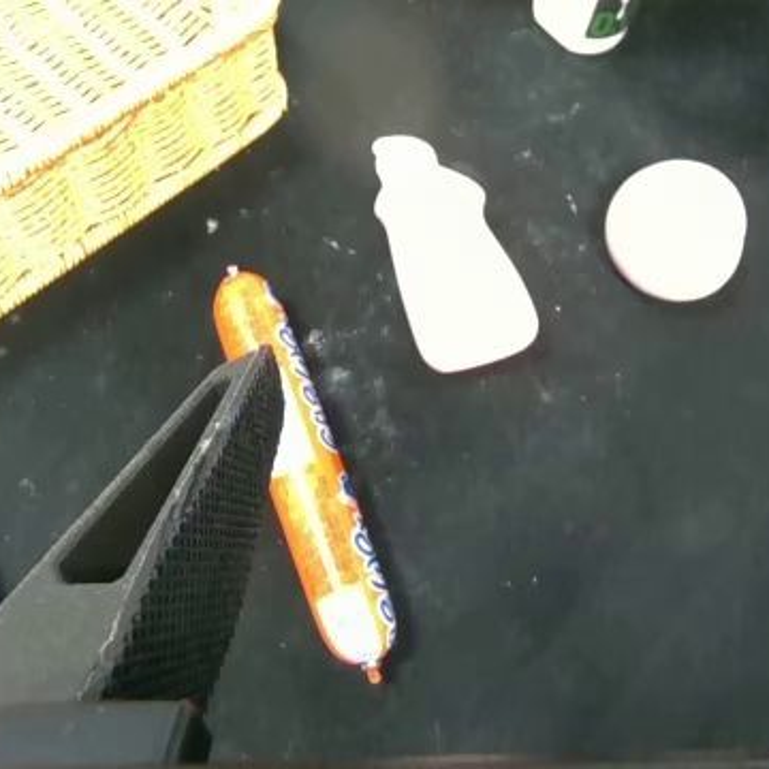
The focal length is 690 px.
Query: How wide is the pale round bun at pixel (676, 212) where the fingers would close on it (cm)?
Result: 6.5 cm
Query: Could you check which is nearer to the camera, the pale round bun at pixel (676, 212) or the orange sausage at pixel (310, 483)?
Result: the orange sausage
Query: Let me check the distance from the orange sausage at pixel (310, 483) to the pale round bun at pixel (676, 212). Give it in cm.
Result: 20.8 cm
